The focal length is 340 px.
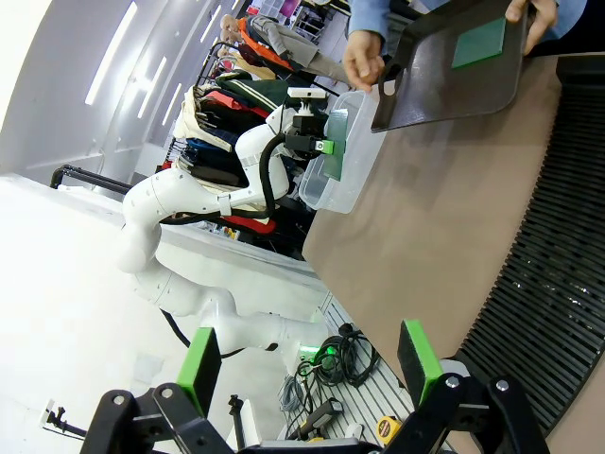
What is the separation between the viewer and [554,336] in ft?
0.94

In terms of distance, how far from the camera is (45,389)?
1.81 meters

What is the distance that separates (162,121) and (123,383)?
17.877ft

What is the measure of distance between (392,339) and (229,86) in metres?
1.72

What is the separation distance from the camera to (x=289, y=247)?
2.62 m

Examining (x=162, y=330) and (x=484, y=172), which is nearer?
(x=484, y=172)

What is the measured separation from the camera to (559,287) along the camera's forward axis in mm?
303

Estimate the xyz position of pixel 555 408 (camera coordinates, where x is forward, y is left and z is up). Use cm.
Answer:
(25.1, -26.2, -18.1)

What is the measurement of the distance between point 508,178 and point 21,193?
2.30 metres

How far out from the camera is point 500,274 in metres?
0.39

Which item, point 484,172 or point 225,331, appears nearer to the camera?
point 484,172

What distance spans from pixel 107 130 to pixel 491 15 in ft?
13.91

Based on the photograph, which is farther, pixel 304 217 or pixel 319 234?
pixel 304 217

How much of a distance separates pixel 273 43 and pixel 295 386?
2.93 meters

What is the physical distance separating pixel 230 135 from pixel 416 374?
1.94 metres

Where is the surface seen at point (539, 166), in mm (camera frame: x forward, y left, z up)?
(387, -326, 92)

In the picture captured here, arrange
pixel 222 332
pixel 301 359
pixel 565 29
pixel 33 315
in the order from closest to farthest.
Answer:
pixel 565 29, pixel 222 332, pixel 301 359, pixel 33 315

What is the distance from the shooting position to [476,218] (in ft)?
1.57

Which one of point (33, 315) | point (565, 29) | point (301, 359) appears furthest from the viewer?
point (33, 315)

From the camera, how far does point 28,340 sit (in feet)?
5.62

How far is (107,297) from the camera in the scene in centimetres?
184.3

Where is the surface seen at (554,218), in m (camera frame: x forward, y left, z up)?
(0.334, -0.303, 0.018)

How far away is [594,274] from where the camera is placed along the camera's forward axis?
262 mm
